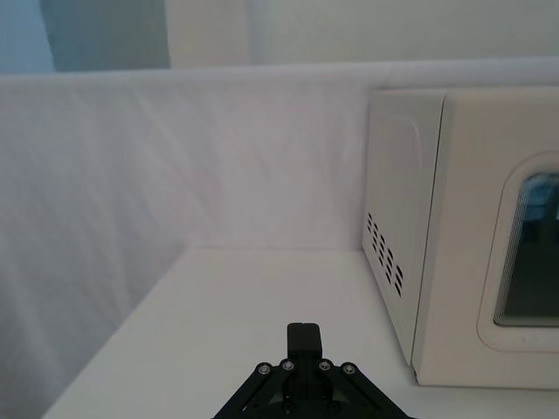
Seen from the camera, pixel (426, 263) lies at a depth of 26.1 centimetres.
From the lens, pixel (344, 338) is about 36.1 centimetres away.
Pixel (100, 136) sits 53.3 centimetres from the camera.
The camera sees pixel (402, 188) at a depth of 32.5 centimetres.
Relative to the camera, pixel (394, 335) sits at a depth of 36.2 centimetres.
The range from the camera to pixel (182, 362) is 33.0 centimetres.
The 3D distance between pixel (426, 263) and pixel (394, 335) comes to 13.6 centimetres.
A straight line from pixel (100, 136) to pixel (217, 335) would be 36.6 centimetres long.
